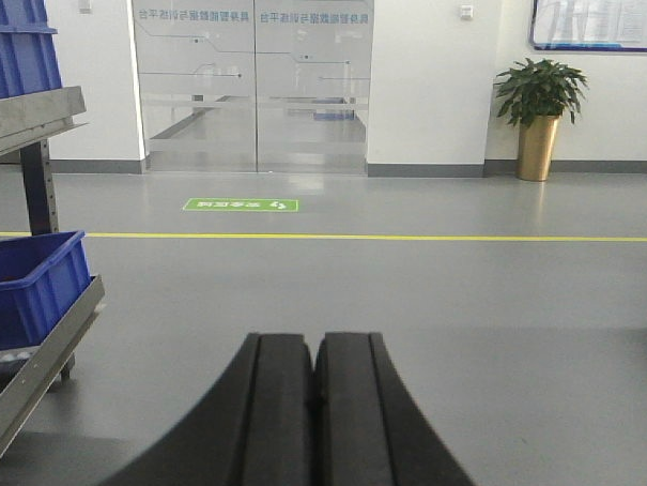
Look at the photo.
### How far is the blue bin at (28, 288) from pixel (171, 274)?
4.2 feet

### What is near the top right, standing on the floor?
It's a leafy green plant in a tall gold pot.

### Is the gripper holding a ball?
No, it isn't.

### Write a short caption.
Robot gripper facing a wide grey floor

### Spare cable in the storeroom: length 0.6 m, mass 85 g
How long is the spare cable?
0.6 m

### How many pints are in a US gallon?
8 pints

### Guess how far pixel (171, 274) is from the lens.
7.9 feet

